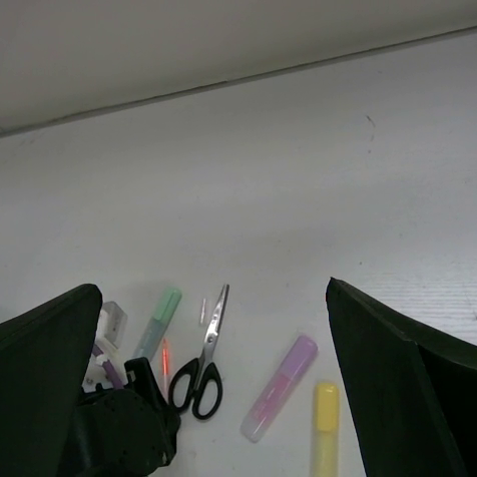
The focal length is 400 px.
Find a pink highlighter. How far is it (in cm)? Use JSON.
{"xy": [303, 352], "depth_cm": 41.3}
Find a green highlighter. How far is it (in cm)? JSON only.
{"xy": [151, 337], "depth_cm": 49.1}
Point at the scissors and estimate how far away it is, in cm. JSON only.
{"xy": [200, 371], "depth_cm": 45.6}
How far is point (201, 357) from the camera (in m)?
0.464
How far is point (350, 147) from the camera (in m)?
0.518
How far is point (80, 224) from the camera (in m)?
0.635
